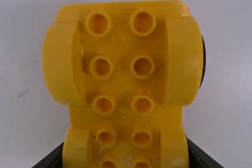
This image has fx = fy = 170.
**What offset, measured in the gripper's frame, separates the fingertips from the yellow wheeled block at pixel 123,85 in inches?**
left by 0.0 in / up by 1.6 in / back by 0.2 in

